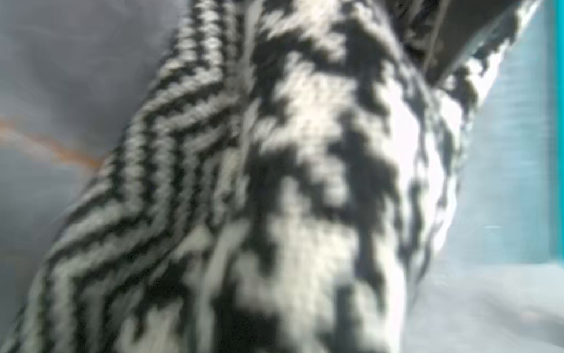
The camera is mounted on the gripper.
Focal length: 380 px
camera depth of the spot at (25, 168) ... 9.8 cm
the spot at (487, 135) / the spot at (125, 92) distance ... 28.1 cm
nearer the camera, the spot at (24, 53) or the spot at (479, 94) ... the spot at (24, 53)
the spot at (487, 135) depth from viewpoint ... 31.8 cm
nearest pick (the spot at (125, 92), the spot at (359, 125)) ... the spot at (359, 125)
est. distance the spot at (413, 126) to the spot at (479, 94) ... 6.7 cm
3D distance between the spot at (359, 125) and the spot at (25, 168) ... 9.2 cm
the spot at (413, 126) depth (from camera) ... 8.8 cm
